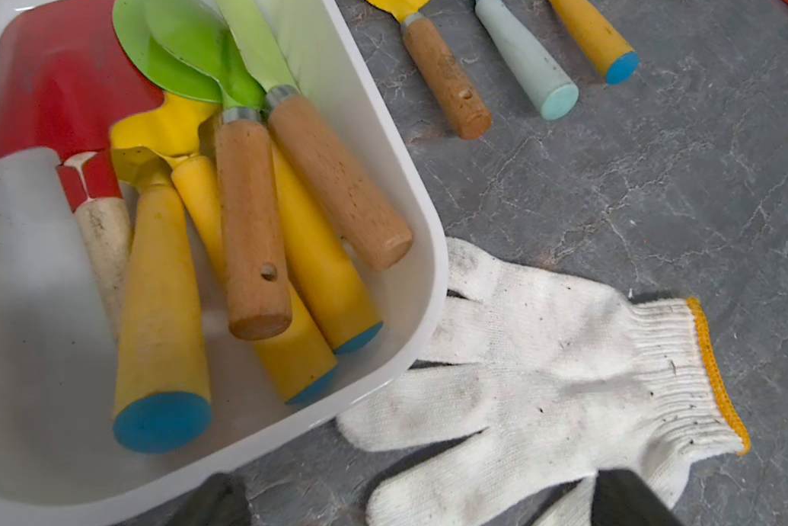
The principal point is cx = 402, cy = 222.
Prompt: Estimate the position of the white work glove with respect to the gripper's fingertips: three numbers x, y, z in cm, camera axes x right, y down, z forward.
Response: [8.0, 2.7, 15.6]

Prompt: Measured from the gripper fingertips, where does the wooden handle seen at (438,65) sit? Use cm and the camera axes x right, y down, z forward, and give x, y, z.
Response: [1.5, -13.0, 19.7]

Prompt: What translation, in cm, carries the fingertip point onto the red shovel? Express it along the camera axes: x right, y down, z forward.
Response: [-14.2, -10.2, 11.5]

